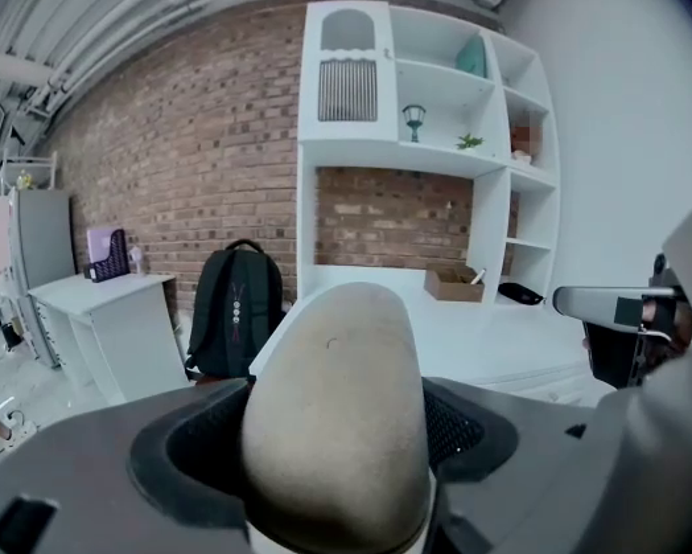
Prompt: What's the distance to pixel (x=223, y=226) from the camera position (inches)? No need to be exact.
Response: 35in or so.

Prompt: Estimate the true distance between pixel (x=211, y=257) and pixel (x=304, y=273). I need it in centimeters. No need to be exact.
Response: 34cm or so.

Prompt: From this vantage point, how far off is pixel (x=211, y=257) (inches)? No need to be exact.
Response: The depth is 24in.

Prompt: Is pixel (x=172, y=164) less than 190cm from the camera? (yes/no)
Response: Yes

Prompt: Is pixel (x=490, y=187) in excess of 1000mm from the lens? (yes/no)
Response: No

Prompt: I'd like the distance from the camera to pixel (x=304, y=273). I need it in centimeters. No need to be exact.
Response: I'd say 68cm.

